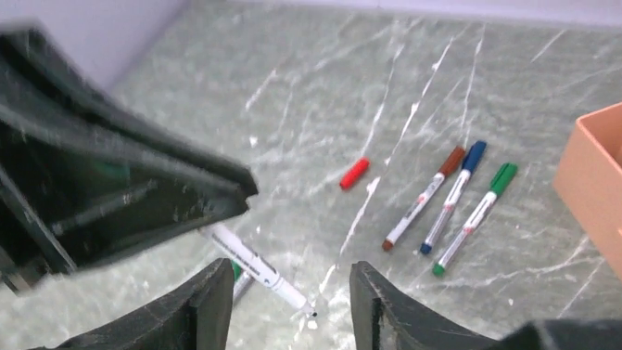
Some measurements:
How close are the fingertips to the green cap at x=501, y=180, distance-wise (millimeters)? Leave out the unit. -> 322
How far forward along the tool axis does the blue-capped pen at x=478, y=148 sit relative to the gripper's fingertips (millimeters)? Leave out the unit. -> 249
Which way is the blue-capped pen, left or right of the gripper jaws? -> right
